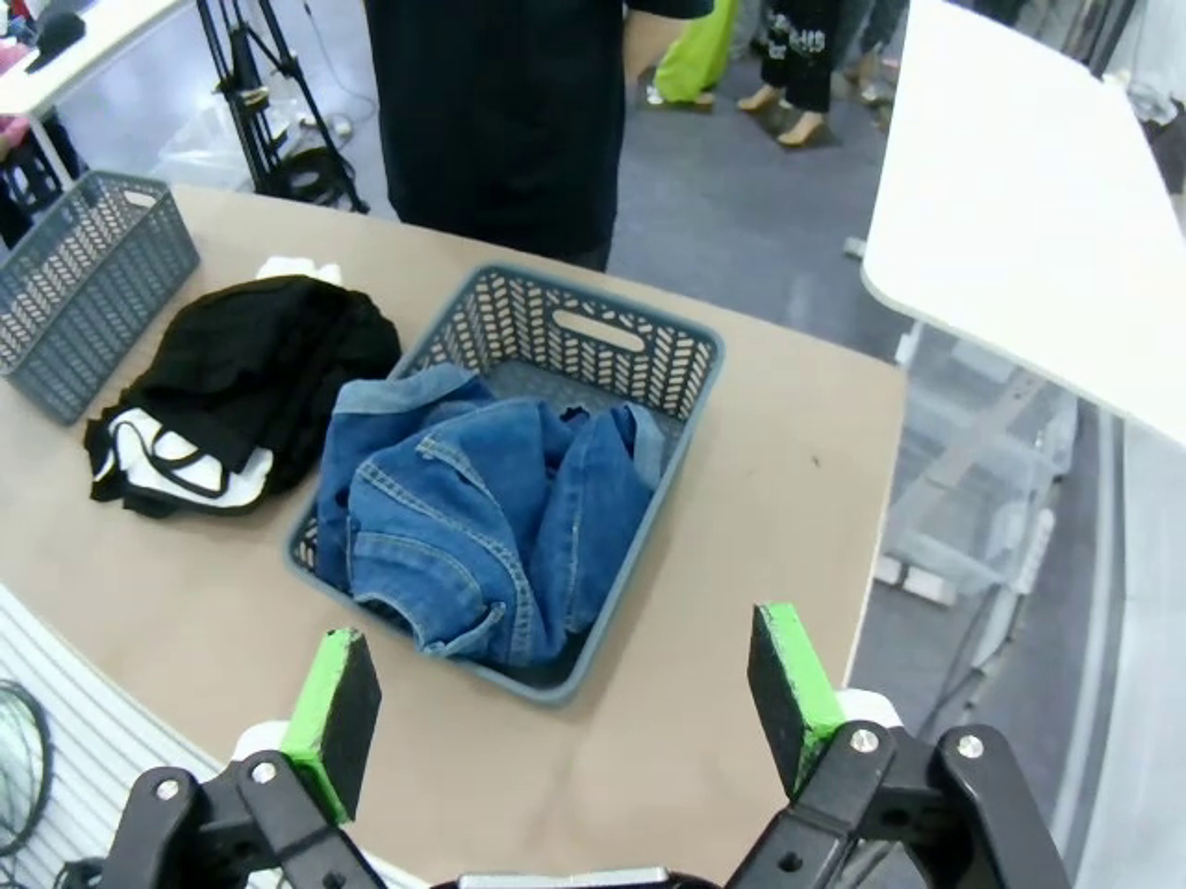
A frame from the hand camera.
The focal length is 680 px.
How wide is the denim seen at <475, 513> from the gripper's point of view? Measure in millimetres. Answer in JSON.
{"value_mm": 218}
Looking at this photo, is the denim seen at <475, 513> or the black garment seen at <501, 91> farther from where the picture was taken? Answer in JSON.
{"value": "black garment"}
